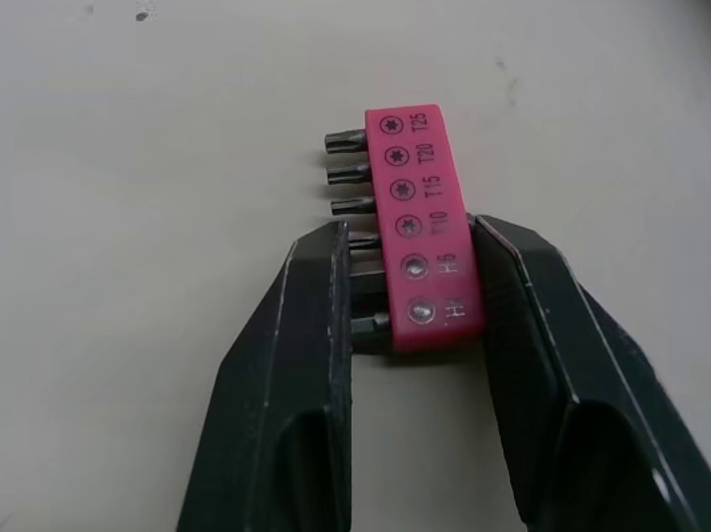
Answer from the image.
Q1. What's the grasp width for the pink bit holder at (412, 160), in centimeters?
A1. 1.6 centimeters

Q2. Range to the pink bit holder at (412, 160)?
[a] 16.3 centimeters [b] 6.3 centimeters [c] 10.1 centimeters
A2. [c] 10.1 centimeters

